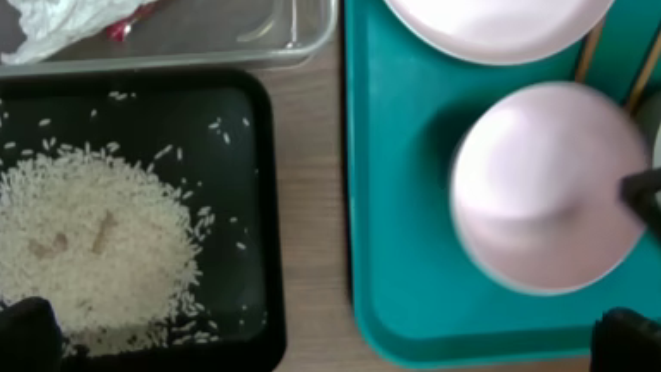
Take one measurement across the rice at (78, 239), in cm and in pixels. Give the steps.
Physical size ≈ 14.2 cm
Edge pixels: (0, 192), (197, 310)
Size in the image = √((197 − 0)² + (310 − 192)²) = 230 px
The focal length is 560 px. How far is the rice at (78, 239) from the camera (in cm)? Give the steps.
Depth = focal length × physical size ÷ size in the image = 560 × 14.2 ÷ 230 = 34.6 cm
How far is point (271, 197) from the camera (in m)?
0.358
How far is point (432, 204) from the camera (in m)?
0.380
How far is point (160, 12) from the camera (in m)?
0.349
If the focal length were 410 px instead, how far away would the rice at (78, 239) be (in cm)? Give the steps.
Depth = focal length × physical size ÷ size in the image = 410 × 14.2 ÷ 230 = 25.3 cm
